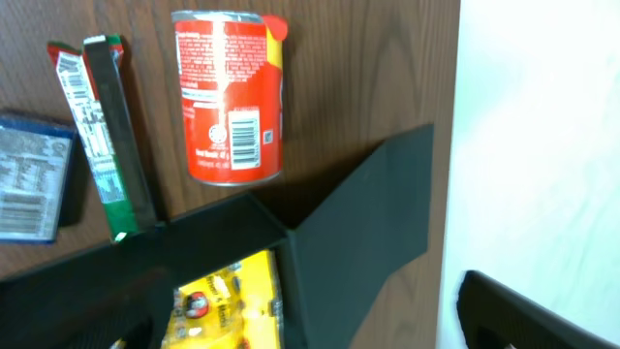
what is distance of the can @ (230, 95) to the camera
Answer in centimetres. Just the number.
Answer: 18.5
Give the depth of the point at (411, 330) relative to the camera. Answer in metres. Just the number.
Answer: 0.532
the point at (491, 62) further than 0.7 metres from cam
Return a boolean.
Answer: false
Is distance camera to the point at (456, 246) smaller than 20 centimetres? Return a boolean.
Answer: false
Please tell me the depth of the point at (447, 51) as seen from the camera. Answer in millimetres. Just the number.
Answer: 360
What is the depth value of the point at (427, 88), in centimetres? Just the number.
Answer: 36.3
